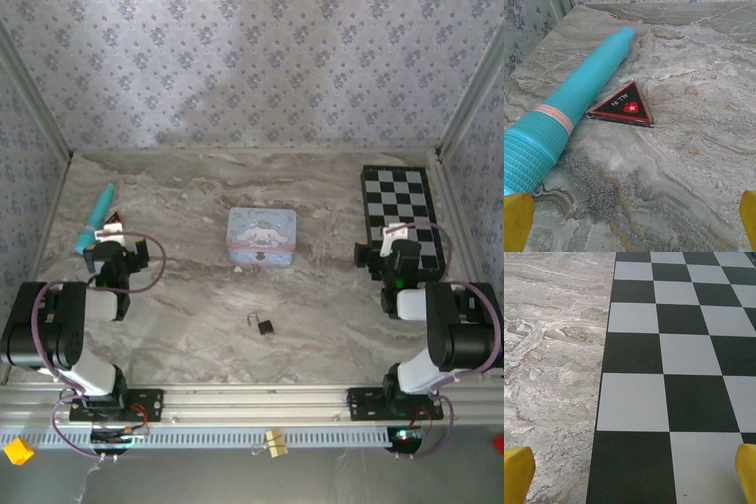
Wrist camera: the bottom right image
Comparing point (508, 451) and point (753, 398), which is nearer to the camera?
point (508, 451)

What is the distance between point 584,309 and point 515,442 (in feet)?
0.531

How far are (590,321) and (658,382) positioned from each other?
13.3cm

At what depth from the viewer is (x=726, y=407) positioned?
12.2cm

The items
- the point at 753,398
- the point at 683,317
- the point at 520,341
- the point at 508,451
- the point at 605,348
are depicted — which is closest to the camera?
the point at 508,451

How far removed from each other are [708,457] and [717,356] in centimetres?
7.4

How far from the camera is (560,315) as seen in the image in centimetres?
23.4

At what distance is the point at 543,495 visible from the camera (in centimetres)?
12.8

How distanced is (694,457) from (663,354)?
72 millimetres

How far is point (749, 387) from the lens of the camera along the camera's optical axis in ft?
0.429

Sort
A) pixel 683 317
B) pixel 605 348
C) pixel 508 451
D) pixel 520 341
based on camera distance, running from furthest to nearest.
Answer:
1. pixel 520 341
2. pixel 683 317
3. pixel 605 348
4. pixel 508 451

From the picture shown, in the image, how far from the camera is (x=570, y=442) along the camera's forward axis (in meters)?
0.148

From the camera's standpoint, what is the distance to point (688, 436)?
0.110m

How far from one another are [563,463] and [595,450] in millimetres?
49

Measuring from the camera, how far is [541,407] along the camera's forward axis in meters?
0.164

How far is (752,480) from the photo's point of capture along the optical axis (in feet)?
0.267

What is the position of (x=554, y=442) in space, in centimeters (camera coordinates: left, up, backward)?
(5.4, -4.7, -14.7)

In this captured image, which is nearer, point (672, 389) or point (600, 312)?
point (672, 389)

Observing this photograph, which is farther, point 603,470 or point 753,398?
point 753,398

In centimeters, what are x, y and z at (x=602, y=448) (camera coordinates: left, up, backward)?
(1.4, -3.6, -10.6)

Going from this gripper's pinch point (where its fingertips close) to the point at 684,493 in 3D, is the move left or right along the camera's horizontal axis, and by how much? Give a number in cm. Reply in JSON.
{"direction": "right", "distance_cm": 2.3}

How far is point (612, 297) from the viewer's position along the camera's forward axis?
18.7 cm

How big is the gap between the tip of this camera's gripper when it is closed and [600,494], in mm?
24

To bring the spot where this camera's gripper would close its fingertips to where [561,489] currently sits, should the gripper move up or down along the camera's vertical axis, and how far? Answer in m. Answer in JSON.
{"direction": "down", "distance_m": 0.035}

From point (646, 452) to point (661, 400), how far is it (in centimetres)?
3.2

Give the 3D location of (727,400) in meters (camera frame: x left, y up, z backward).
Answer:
(-0.060, -0.014, -0.124)

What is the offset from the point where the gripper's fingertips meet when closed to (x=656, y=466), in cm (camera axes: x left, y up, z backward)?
(-1.1, -0.9, -0.8)
